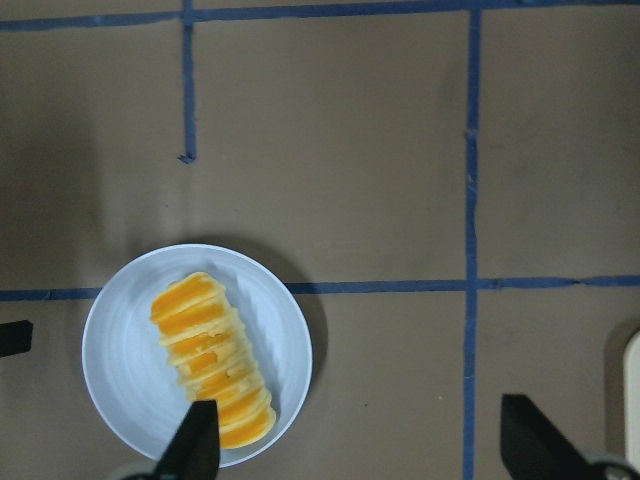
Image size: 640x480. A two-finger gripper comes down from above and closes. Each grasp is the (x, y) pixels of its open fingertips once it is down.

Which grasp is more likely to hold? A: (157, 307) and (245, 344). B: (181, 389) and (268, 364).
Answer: B

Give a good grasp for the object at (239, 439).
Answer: [[172, 373], [261, 340]]

